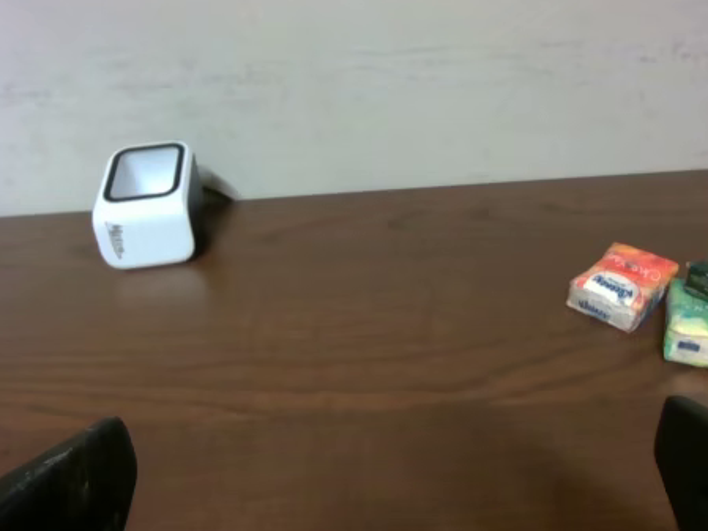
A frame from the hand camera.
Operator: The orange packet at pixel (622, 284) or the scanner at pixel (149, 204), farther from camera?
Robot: The scanner.
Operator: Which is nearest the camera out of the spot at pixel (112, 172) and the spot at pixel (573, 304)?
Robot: The spot at pixel (573, 304).
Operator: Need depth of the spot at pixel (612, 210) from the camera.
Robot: 50.9 cm.
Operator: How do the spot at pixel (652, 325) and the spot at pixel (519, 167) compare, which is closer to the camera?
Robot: The spot at pixel (652, 325).
